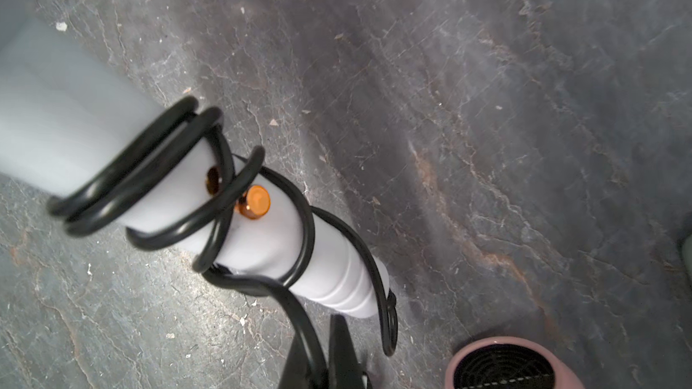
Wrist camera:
Can you confirm the fine perforated metal grille at pixel [504, 375] lies to the right of the end effector?
yes

How far should I advance the hand so its fingertips are level with the fine perforated metal grille at pixel [504, 375]? A rough figure will do.
4 cm

in gripper frame, up/down to the fine perforated metal grille at pixel [504, 375]? A rough figure will do.
down by 8 cm

